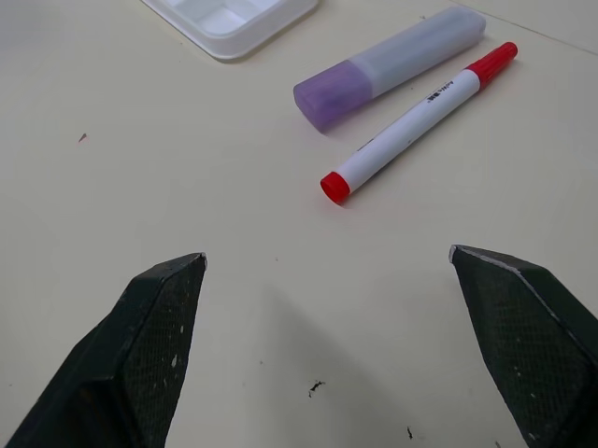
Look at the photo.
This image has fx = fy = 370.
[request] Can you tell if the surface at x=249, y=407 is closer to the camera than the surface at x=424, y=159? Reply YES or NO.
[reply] YES
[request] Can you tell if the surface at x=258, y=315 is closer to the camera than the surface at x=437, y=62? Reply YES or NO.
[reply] YES
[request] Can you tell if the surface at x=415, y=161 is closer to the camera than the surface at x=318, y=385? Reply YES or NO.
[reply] NO
